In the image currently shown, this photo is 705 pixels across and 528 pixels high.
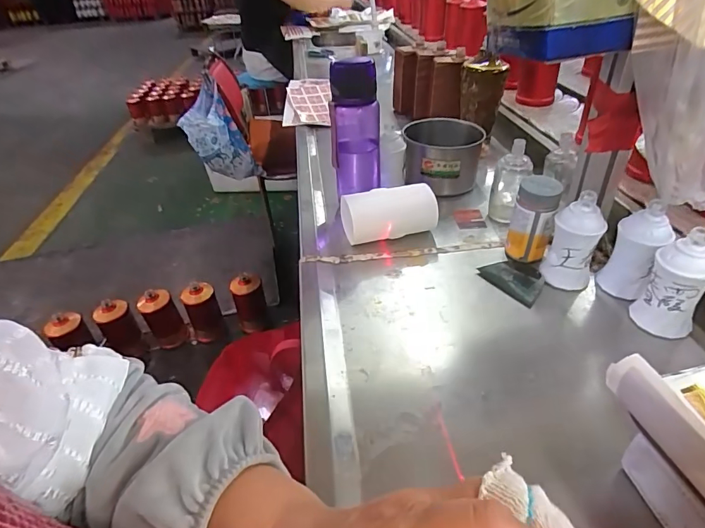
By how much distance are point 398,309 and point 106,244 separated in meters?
1.82

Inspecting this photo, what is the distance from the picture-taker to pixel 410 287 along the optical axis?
0.54 meters

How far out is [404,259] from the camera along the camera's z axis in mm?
594

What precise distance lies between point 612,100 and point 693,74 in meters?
0.12

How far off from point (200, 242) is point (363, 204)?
1318 mm

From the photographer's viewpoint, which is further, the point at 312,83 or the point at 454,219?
the point at 312,83

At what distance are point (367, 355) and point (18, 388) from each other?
0.29 metres

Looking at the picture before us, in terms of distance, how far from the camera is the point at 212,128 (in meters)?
1.25

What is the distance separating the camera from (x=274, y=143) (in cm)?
158.7

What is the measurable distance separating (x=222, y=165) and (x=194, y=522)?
1271mm

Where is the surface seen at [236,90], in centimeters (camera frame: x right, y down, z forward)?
(-44.9, -67.8, 164.8)

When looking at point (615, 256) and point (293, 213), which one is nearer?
point (615, 256)

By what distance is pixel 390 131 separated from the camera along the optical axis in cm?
67.6

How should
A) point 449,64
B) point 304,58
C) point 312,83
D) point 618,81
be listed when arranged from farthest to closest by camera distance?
point 304,58, point 312,83, point 449,64, point 618,81

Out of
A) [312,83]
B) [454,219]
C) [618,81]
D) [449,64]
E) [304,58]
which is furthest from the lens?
[304,58]

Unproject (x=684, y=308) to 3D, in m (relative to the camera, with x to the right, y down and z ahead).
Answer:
(0.346, 0.046, 0.431)

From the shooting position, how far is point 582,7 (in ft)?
1.16

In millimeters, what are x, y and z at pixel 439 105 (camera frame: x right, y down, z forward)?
(208, -377, 992)

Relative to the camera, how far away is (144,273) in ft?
5.58

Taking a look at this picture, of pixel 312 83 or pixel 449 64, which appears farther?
pixel 312 83

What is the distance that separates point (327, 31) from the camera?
2.04m

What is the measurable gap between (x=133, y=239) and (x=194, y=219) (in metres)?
0.35

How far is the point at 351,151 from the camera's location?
25.11 inches
